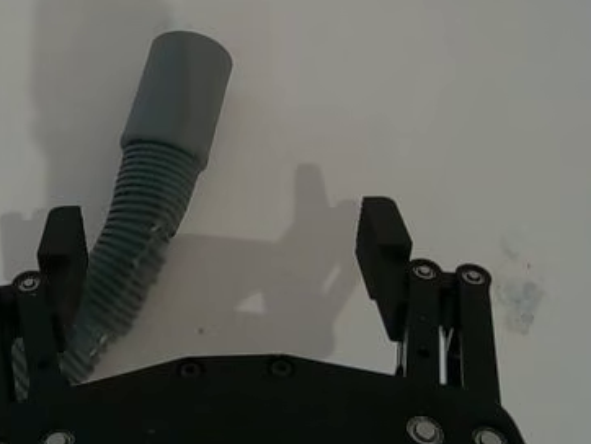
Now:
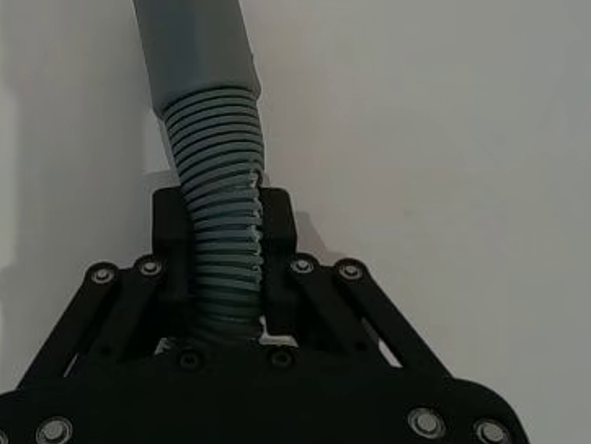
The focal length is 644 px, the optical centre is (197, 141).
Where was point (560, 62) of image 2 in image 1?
[418, 178]
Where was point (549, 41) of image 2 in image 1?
[409, 160]
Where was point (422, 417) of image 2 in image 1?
on the gripper
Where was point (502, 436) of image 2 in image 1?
on the gripper
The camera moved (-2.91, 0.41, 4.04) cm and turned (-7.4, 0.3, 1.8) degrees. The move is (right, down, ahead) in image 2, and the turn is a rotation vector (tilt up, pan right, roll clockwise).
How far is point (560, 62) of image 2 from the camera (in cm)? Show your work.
Same point in image 1: (418, 178)
Lens distortion: small
Corrected for the turn = (418, 178) rotated by (7.4, -0.3, -1.8) degrees = (414, 88)
Disparity in x = 414 - 560 = -146 px
Pixels from centre = 414 - 197 = 217 px
Depth = (focal length * move right - pixels from centre * move ahead) / disparity = (644 * (-2.91) - 217 * 4.04) / (-146) = (-1874.04 - 876.68) / (-146) = -2750.72 / (-146) = 18.8 cm
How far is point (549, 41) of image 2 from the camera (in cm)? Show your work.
Same point in image 1: (409, 160)
Lens distortion: small
Corrected for the turn = (409, 160) rotated by (7.4, -0.3, -1.8) degrees = (406, 70)
Disparity in x = 406 - 549 = -143 px
Pixels from centre = 406 - 197 = 209 px
Depth = (focal length * move right - pixels from centre * move ahead) / disparity = (644 * (-2.91) - 209 * 4.04) / (-143) = (-1874.04 - 844.36) / (-143) = -2718.4 / (-143) = 19.0 cm
